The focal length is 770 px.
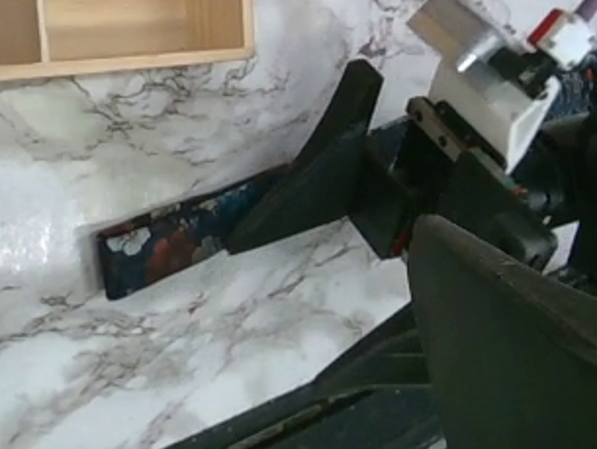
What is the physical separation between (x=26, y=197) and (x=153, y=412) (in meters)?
0.146

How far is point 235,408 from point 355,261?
0.126m

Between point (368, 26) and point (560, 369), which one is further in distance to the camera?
point (368, 26)

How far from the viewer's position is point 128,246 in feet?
1.247

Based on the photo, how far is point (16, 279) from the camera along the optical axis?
358 millimetres

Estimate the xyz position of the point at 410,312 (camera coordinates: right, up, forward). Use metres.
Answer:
(0.048, -0.038, 0.353)

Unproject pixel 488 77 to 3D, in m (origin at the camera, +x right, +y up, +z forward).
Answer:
(0.080, 0.063, 0.332)

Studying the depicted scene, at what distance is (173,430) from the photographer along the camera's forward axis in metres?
0.440

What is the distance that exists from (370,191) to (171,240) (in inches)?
4.39

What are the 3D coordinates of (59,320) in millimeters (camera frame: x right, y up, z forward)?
(-119, -48, 378)

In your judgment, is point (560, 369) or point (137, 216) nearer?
point (560, 369)

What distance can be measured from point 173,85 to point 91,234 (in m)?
0.090

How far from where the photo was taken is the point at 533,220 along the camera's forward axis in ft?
1.086

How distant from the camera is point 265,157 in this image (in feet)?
1.495

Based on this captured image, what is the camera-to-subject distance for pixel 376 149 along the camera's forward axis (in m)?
0.420

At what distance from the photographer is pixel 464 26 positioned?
0.324 metres

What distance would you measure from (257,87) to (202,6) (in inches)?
2.78

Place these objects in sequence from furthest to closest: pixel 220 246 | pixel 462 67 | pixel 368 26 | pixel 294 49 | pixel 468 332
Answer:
pixel 368 26 > pixel 294 49 > pixel 220 246 > pixel 462 67 > pixel 468 332

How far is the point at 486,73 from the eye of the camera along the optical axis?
1.085ft

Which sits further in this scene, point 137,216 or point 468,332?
point 137,216

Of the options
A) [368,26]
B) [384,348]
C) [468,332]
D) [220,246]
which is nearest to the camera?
[468,332]

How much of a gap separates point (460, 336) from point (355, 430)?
449 millimetres

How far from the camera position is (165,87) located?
0.399 metres
